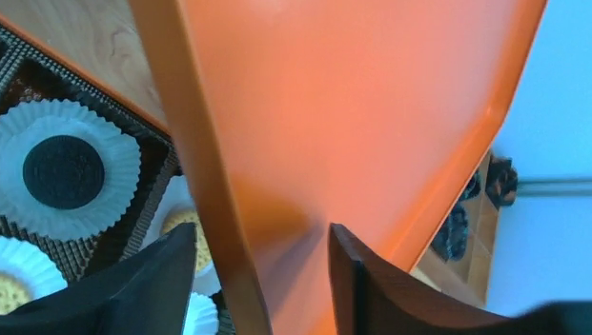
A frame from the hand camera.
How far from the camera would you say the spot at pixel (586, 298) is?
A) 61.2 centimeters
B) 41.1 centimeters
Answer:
A)
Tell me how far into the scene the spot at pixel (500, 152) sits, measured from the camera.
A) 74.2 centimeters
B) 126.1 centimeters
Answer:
A)
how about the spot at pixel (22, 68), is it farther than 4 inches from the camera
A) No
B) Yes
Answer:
B)
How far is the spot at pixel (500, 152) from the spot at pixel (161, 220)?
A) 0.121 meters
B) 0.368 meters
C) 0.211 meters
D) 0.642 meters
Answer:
D)
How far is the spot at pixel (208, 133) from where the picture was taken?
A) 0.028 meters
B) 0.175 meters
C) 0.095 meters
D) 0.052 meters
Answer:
C)
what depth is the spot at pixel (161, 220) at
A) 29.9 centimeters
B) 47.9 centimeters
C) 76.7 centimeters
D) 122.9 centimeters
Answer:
A)
